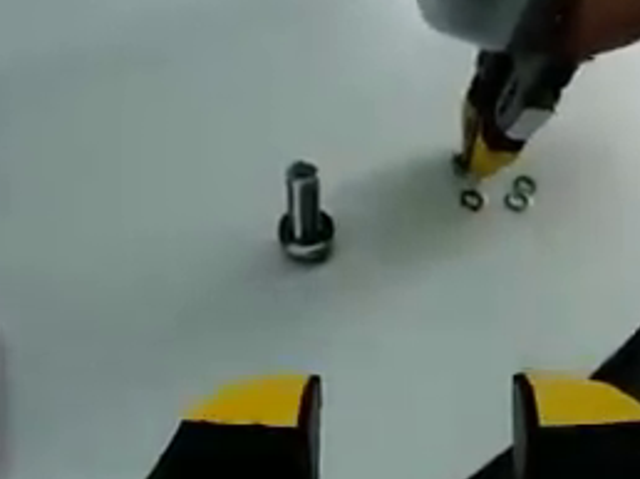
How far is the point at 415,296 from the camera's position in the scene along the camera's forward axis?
32.2 cm

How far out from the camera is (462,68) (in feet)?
1.578

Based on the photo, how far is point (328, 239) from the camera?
1.091ft

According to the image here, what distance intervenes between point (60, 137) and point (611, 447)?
45.0 centimetres

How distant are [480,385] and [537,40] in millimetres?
198

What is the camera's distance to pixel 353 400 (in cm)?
28.0

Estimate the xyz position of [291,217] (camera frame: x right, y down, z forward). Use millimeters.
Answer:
(-17, -13, 319)

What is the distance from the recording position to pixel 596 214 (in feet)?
1.183

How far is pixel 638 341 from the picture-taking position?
0.300 metres

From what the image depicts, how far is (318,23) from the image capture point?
530mm

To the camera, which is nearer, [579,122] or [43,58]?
[579,122]

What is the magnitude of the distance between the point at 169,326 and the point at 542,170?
0.990 feet

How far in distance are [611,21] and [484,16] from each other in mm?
72

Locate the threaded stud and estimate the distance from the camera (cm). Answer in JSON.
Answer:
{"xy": [303, 214], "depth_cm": 31.3}

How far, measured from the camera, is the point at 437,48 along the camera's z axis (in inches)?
19.81

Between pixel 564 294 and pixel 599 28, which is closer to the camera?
pixel 599 28

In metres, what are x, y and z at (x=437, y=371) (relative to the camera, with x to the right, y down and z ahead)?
(0.065, 0.077, 0.291)

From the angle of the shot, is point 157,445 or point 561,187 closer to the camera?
point 157,445

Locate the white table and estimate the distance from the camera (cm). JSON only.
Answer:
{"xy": [130, 88], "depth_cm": 45.4}
